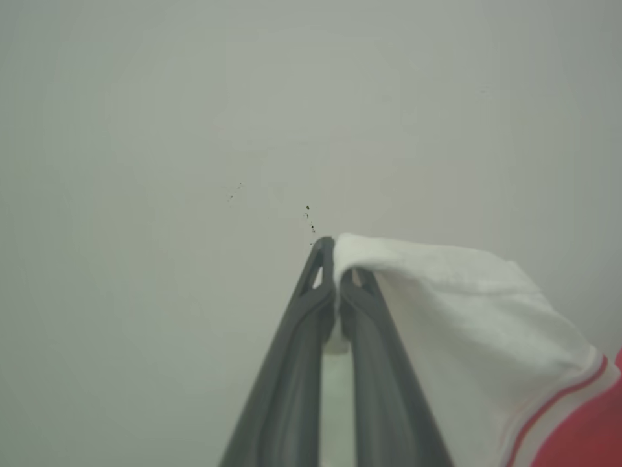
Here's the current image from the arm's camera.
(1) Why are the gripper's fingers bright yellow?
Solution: The gripper's fingers are not bright yellow; they are dark grey.
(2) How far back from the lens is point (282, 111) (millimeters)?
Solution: About 393 mm from the camera.
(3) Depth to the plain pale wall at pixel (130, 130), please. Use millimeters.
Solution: Maybe 391 mm.
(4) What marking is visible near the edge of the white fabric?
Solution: A narrow red stripe runs near the edge of the white fabric.
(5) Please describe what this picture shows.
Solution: A dark grey gripper is seen against a plain pale surface with a few small dark marks, with a piece of white and red fabric at its tip.
